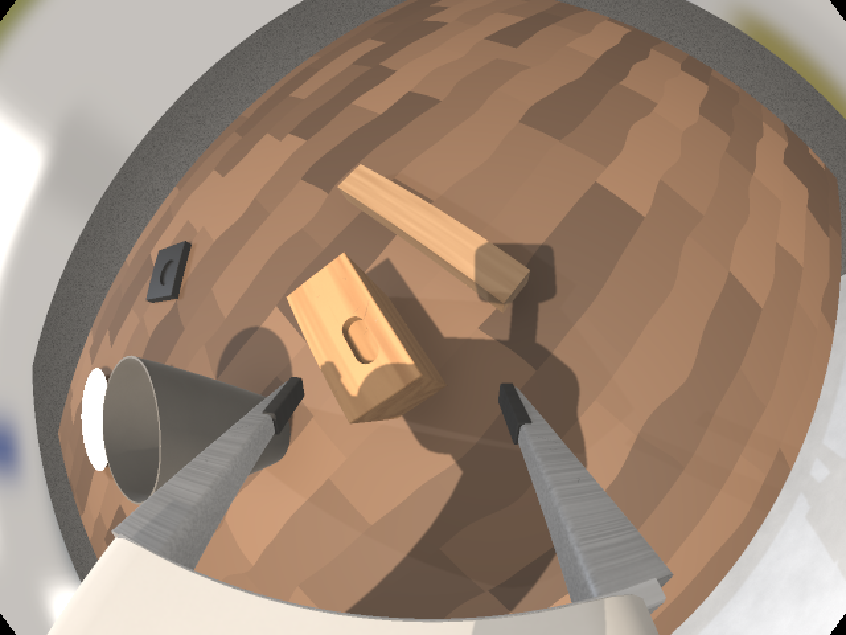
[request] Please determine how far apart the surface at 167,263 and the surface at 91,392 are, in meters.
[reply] 0.274
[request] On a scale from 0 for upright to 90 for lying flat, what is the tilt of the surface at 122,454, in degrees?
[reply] 1
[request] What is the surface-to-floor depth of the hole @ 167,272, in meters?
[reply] 0.005
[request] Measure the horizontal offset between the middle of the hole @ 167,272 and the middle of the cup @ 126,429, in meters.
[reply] 0.242
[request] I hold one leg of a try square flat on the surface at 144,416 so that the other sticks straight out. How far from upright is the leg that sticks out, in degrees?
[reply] 86
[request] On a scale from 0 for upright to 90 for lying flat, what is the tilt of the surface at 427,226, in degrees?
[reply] 90
